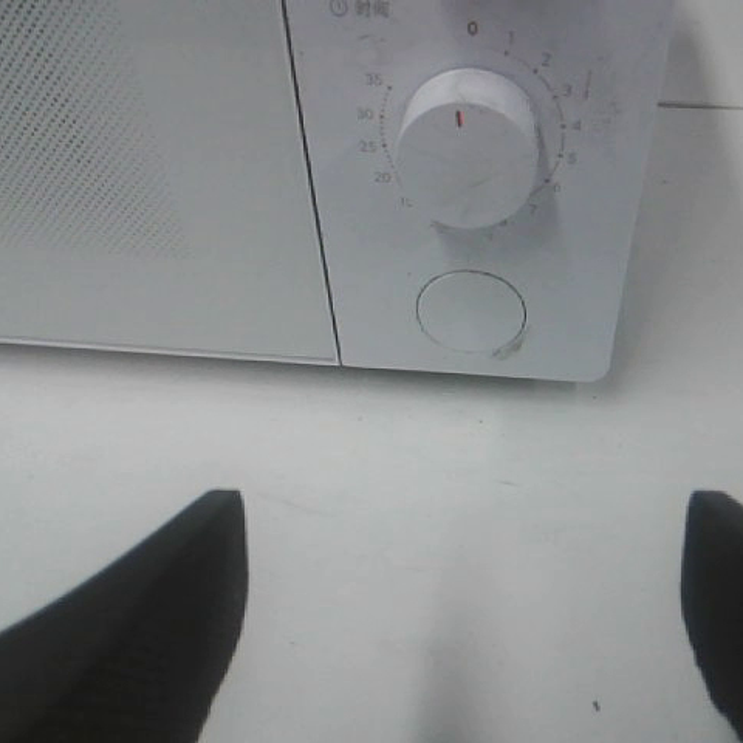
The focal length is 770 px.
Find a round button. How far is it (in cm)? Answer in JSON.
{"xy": [469, 311], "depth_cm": 24.9}
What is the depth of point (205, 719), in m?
0.103
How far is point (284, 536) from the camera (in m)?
0.241
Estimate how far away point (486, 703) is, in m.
0.204
